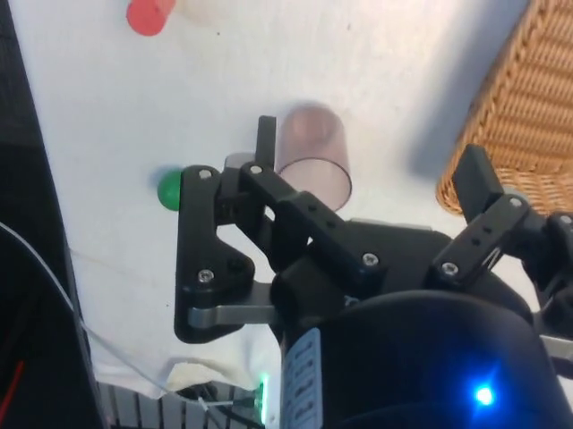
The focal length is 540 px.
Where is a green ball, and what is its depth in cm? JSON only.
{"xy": [170, 183], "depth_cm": 56.7}
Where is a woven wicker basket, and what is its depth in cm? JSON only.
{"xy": [520, 120], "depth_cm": 51.5}
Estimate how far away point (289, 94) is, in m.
0.52
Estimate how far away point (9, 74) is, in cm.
130.0
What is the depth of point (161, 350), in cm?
84.0
